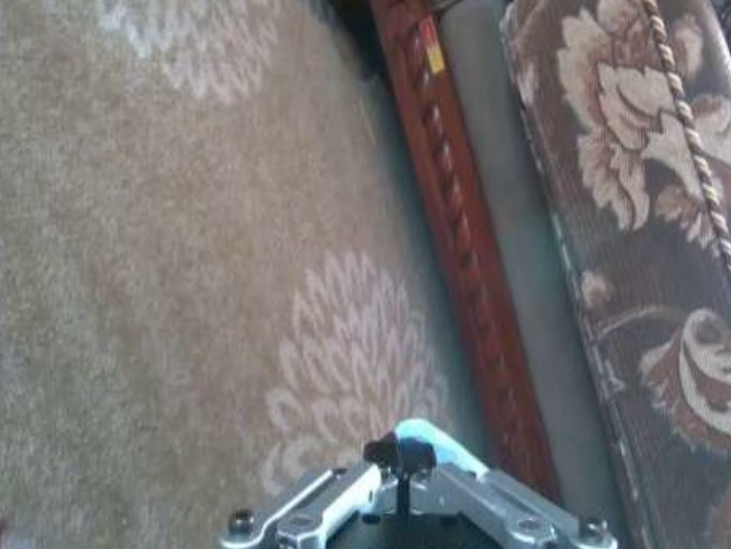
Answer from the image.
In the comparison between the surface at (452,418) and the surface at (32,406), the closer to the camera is the surface at (32,406).
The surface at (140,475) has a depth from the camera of 405mm.
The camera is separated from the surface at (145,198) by 459mm.
